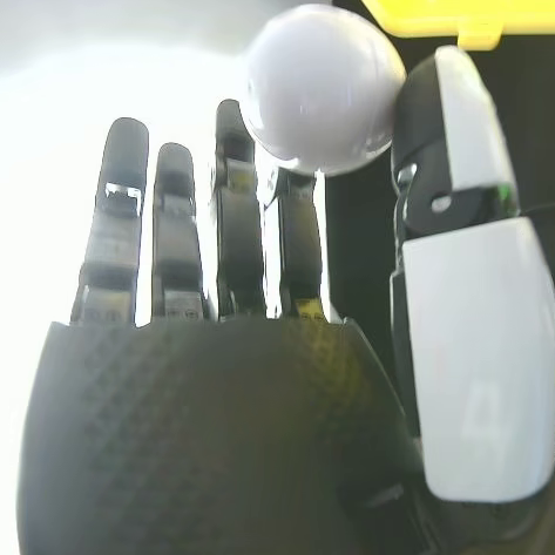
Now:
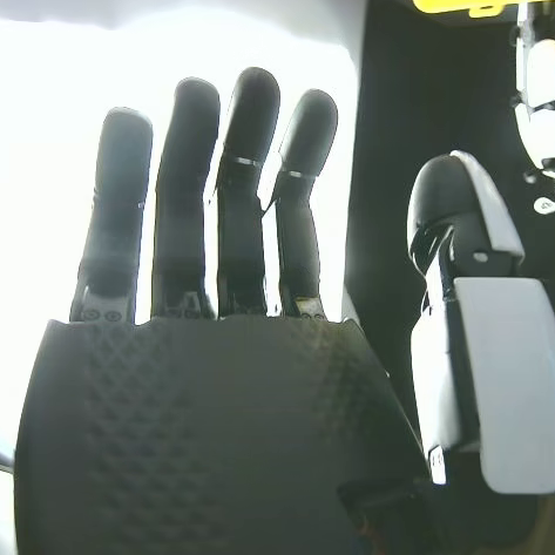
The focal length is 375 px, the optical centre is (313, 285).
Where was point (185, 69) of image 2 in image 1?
[73, 143]
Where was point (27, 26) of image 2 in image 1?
out of view
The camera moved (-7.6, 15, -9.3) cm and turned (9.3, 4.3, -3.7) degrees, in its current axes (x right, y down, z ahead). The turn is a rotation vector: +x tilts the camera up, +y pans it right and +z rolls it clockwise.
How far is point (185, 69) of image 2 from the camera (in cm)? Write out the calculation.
In image 1: (73, 143)
Lens distortion: too large to triangulate
Depth ≈ 38.9 cm
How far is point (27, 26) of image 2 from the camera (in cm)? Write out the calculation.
In image 1: out of view, so can't triangulate
Depth ≈ 27.6 cm
